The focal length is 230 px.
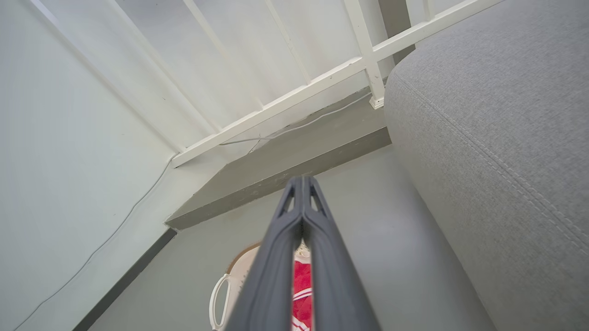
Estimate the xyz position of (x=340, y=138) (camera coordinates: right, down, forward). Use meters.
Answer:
(0.157, -0.089, 0.776)

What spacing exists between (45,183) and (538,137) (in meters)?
1.147

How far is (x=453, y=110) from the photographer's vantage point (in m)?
0.269

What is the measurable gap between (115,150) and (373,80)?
95.0cm

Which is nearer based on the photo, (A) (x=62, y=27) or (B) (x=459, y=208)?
(B) (x=459, y=208)

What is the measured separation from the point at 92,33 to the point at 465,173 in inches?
41.62

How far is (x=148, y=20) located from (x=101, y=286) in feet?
3.435

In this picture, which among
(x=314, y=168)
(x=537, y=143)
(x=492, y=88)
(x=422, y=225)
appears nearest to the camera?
(x=537, y=143)

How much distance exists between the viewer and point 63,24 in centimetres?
64.3

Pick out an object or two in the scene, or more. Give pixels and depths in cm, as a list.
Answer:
- basket (239, 271): 52.4 cm

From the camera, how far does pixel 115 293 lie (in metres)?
0.884

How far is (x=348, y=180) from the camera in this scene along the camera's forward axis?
71.2 cm

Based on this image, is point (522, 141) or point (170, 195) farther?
point (170, 195)

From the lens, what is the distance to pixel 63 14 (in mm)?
642

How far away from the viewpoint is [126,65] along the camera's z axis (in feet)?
2.551

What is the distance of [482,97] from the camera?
24.3 centimetres

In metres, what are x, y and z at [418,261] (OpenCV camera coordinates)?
(0.252, 0.199, 0.455)

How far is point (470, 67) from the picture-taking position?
0.280 metres
